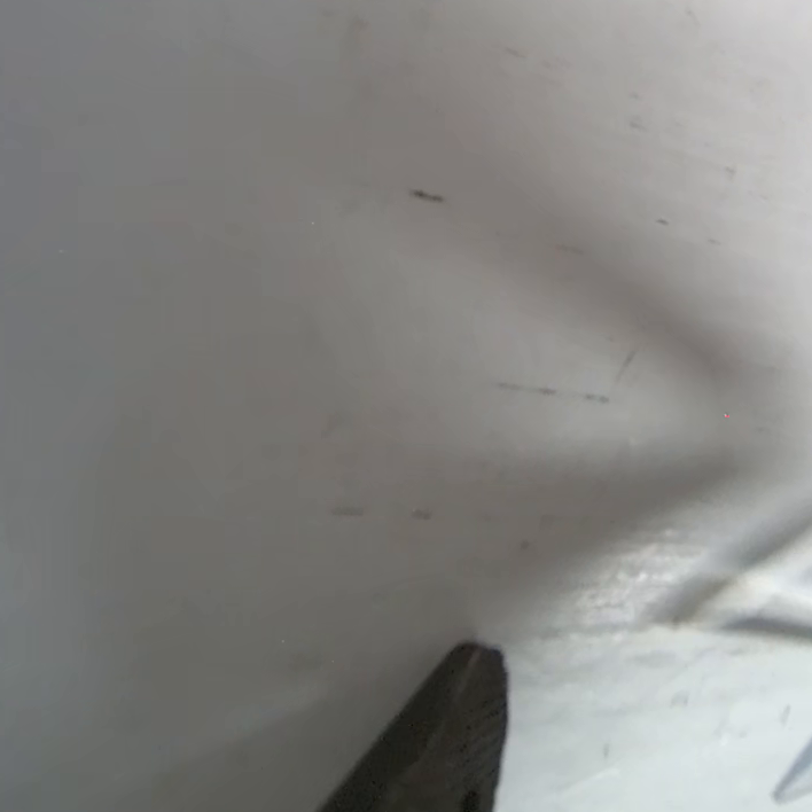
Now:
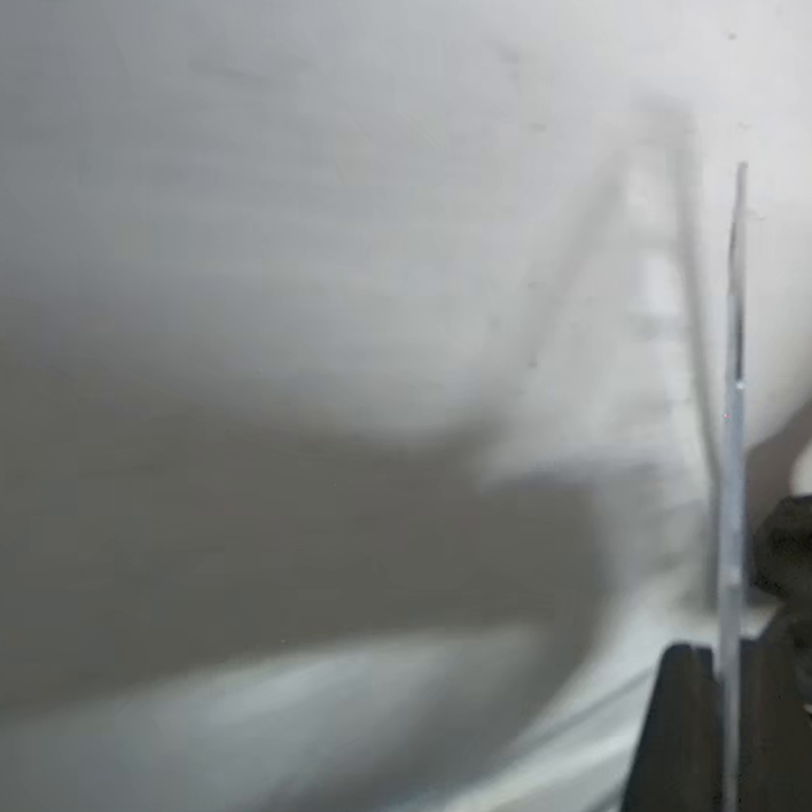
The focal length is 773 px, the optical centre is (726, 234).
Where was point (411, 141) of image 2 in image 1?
out of view
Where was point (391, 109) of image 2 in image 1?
out of view
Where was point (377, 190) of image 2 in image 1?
out of view
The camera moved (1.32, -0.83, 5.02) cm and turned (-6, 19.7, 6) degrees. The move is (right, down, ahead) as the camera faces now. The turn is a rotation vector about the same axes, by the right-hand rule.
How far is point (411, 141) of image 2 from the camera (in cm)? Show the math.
In image 1: out of view, so can't triangulate
Estimated depth ≈ 7.0 cm
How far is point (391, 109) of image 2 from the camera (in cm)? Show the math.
In image 1: out of view, so can't triangulate
Estimated depth ≈ 6.9 cm
